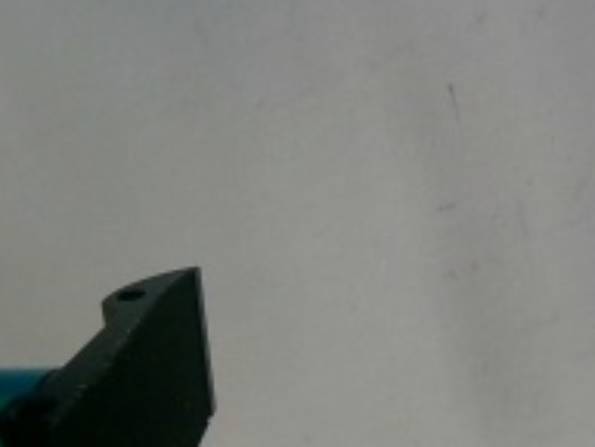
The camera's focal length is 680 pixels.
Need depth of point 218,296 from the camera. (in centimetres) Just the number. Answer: 27.3
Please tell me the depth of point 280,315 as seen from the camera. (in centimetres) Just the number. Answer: 27.2
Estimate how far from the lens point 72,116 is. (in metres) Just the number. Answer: 0.266
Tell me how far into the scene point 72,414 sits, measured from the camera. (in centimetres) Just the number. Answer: 7.0
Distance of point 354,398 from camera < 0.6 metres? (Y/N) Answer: Y
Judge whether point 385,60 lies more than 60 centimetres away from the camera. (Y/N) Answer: N
